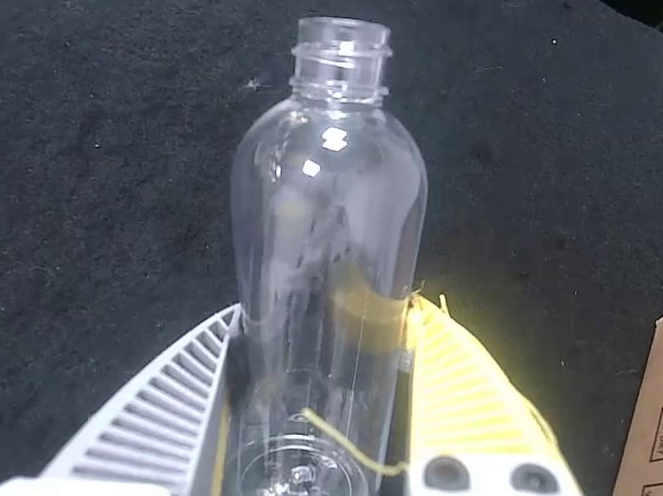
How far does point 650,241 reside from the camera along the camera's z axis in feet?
0.850

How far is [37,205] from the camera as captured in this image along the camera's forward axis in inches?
7.80

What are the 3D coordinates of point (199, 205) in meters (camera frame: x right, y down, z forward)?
(-0.054, -0.017, 0.212)

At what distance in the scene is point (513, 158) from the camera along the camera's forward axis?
0.267 meters

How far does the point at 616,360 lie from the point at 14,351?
0.746 feet

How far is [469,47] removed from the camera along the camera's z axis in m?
0.305

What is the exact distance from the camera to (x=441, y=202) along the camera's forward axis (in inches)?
9.56

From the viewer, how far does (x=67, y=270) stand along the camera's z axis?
187mm

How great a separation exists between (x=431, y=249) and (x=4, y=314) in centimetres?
16.3

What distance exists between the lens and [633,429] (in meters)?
0.202

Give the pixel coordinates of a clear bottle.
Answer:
(327, 246)

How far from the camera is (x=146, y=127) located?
228 mm

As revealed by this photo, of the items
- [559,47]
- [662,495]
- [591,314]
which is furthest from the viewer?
[559,47]

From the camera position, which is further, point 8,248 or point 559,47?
point 559,47

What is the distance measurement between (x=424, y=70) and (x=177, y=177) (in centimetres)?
15.1

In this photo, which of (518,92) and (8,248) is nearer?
(8,248)

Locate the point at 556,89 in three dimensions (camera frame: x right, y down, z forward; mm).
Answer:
(131, -93, 304)

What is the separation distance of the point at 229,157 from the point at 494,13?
0.688 feet
